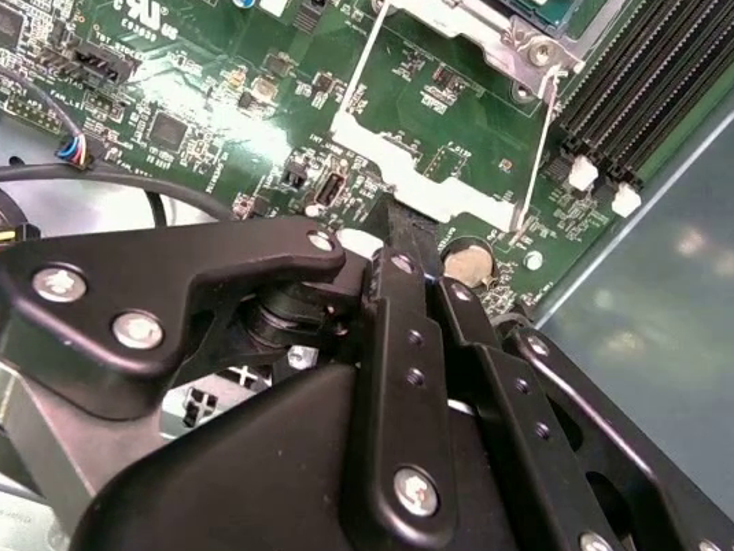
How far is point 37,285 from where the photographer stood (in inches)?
2.65

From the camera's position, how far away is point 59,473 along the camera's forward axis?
0.063 metres

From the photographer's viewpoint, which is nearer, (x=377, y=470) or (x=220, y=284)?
(x=377, y=470)

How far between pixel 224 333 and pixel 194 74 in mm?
112

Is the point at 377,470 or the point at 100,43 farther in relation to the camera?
the point at 100,43

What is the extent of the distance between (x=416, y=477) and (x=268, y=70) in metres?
0.151

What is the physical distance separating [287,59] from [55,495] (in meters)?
0.149

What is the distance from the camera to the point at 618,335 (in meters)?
0.191

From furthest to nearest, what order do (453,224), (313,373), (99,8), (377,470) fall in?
1. (453,224)
2. (99,8)
3. (313,373)
4. (377,470)

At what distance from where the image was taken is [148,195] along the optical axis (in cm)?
20.2

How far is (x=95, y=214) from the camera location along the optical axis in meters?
0.218

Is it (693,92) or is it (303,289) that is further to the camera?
(693,92)

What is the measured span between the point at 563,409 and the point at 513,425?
30 mm

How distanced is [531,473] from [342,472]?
1.07 inches

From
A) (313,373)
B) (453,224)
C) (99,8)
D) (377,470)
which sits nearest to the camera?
(377,470)

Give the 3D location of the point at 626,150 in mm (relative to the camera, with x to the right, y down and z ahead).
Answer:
(94, -46, 196)

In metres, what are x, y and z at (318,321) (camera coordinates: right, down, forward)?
(-0.010, 0.010, 0.114)

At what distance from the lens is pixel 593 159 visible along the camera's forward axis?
184mm

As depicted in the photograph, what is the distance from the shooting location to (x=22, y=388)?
2.61 inches

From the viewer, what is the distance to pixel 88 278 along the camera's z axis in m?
0.073

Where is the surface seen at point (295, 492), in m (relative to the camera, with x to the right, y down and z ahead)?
(-0.008, 0.026, 0.064)

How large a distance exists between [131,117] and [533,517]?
17.6 centimetres

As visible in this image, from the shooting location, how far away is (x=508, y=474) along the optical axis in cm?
8.1
